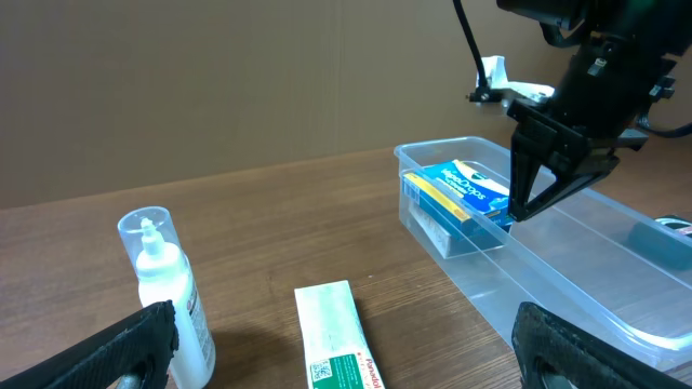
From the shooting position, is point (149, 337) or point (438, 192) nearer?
point (149, 337)

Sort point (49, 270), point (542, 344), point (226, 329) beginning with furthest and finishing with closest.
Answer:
point (49, 270) > point (226, 329) > point (542, 344)

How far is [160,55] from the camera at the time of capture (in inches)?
18.97

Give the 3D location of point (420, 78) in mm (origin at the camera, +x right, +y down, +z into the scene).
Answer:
(137, -221, 660)

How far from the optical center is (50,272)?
1.236 feet

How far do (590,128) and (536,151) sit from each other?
3.7cm

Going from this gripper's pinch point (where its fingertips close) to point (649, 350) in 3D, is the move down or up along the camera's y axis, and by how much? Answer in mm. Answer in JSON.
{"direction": "down", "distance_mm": 49}

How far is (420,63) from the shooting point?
646 millimetres

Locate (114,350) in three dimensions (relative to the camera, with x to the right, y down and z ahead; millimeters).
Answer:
(-47, 32, 71)

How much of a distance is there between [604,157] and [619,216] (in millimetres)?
82

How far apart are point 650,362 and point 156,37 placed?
23.29 inches

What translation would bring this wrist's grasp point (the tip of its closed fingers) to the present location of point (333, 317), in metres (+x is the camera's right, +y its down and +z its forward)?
(-0.010, 0.066, 0.191)

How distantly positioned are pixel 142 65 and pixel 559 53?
0.82 metres

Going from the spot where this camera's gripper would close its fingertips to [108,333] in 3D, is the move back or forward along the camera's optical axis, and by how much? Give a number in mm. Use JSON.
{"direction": "back", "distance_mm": 23}

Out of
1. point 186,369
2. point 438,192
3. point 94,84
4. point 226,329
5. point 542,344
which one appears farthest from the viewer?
point 94,84

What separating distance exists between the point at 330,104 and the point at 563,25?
41.1cm

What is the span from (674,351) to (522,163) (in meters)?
0.16

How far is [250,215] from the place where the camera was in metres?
0.48

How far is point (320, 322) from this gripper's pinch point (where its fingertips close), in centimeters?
20.0

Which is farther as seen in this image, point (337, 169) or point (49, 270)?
point (337, 169)

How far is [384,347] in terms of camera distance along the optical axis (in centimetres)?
29.4

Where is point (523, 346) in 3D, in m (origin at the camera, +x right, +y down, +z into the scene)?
(0.046, 0.039, 0.090)

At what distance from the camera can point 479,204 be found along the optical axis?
0.36 meters

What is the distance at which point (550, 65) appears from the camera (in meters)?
0.78

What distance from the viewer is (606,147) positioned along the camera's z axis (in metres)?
0.24

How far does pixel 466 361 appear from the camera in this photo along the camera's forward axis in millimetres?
282
